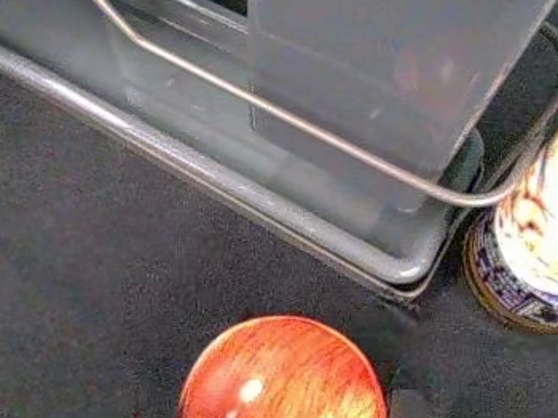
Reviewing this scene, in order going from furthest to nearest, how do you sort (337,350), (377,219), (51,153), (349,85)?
(51,153) → (377,219) → (337,350) → (349,85)

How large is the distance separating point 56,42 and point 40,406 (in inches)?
5.42

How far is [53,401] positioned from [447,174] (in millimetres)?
154

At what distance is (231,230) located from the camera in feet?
0.745

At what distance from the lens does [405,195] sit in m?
0.177

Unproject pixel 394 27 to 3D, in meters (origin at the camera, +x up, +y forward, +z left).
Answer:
(0.035, 0.124, -0.022)

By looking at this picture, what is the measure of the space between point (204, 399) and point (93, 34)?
5.84 inches

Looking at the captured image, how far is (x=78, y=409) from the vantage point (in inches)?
8.12

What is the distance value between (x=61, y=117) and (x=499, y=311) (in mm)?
173

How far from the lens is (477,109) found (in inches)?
5.33

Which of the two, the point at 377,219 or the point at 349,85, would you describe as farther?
the point at 377,219

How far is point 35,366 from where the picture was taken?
21.0 centimetres

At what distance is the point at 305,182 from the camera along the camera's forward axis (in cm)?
22.0

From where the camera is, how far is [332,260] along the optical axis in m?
0.219

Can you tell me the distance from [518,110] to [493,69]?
0.145 metres

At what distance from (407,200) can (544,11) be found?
0.079 m

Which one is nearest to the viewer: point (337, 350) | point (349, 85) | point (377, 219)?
point (349, 85)

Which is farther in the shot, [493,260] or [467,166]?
[467,166]

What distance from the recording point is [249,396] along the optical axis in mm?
182

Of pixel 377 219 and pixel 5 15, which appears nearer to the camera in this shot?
pixel 377 219

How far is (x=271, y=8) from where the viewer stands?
13.9 cm

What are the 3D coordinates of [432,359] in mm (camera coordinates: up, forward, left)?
(-50, 217, -51)

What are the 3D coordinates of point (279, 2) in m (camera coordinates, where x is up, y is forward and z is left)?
(0.045, 0.136, 0.000)
